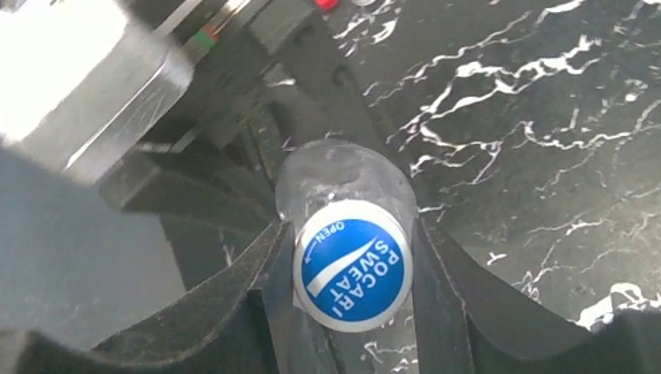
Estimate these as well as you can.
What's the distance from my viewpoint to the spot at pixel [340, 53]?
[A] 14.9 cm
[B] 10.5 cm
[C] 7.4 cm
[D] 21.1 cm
D

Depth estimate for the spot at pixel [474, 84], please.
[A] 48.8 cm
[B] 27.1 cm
A

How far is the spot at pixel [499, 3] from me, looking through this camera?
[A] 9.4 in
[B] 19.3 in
B

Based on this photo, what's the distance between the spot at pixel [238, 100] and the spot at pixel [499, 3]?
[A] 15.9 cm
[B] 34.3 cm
B

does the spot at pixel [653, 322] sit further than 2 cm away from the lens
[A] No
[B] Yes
B

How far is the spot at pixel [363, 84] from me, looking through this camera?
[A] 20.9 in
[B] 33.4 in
A

